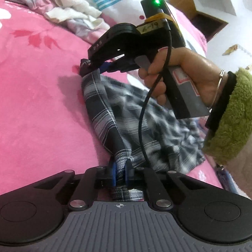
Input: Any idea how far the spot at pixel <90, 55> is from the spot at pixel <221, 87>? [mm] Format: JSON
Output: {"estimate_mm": 176}
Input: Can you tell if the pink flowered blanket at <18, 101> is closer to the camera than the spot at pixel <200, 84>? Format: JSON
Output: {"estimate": true}
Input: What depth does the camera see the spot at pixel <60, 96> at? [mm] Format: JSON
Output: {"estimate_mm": 179}
